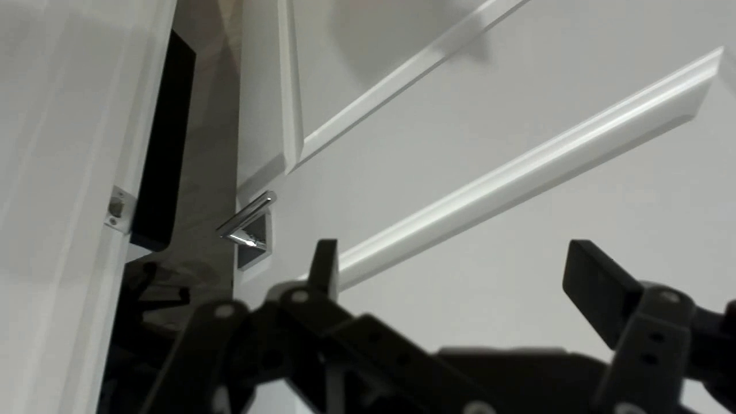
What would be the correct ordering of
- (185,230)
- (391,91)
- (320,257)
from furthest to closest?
(185,230) > (391,91) > (320,257)

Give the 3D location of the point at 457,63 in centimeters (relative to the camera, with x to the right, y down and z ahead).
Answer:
(10.3, -17.1, 50.0)

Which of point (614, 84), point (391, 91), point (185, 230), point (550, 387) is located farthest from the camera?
point (185, 230)

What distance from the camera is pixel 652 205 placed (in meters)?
0.323

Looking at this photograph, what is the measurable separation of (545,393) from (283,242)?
545 mm

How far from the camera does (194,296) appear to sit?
3.523 metres

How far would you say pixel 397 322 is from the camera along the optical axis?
0.432 meters

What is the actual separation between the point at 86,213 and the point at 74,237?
3.5cm

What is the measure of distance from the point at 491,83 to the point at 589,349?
0.924 feet

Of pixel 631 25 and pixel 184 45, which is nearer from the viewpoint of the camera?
pixel 631 25

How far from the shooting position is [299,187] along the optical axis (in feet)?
2.074

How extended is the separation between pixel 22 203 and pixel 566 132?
1.755ft

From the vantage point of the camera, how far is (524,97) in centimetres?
42.5

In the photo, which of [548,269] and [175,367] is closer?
[175,367]

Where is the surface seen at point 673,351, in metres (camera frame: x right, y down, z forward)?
(0.062, 0.029, 0.087)

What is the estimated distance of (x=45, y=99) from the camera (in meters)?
0.492

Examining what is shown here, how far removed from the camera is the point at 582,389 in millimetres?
85

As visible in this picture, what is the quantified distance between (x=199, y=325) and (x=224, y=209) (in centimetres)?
259.6

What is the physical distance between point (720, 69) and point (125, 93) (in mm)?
671

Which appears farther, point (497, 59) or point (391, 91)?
point (391, 91)

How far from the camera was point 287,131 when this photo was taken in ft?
2.315

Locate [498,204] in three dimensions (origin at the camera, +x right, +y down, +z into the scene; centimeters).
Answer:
(12.3, -0.3, 41.0)

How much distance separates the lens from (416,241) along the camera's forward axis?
1.501 ft
